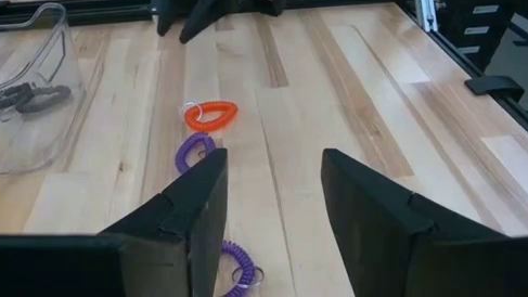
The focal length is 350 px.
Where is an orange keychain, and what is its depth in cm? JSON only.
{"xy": [222, 106], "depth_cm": 41.1}
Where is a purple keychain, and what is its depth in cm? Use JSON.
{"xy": [232, 248], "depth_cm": 27.9}
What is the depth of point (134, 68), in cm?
49.0
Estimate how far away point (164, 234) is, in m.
0.06
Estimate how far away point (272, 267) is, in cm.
27.1
